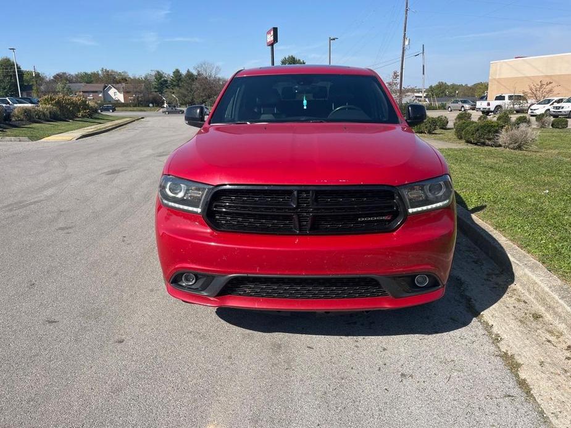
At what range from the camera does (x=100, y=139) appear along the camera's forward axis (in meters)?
18.0

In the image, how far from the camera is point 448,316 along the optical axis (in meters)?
3.33

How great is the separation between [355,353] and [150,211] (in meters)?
4.22

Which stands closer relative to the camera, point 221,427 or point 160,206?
point 221,427

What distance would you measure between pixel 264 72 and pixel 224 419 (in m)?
3.51

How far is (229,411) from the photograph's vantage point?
2.36m

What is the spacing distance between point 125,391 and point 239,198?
1.27m

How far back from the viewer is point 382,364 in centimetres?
277

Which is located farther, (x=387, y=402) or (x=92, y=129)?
(x=92, y=129)

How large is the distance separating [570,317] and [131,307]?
10.3 ft

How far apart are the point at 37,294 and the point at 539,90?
168 ft

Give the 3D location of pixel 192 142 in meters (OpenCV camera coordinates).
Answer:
(-0.72, -0.56, 3.47)

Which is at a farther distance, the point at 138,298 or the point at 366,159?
the point at 138,298

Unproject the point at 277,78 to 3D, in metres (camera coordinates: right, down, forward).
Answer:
(-0.08, -1.38, 4.56)

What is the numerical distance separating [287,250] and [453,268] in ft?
7.13

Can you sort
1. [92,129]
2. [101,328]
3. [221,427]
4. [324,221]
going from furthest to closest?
[92,129] > [101,328] > [324,221] > [221,427]

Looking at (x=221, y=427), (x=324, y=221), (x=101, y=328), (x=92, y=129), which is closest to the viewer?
(x=221, y=427)

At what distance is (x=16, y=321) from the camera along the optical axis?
3.26m

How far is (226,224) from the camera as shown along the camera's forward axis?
276 cm

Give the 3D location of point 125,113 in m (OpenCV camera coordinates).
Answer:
(-22.48, -14.13, 62.62)

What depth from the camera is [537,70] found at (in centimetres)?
5459

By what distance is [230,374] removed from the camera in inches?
105

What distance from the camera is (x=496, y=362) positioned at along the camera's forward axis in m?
2.76
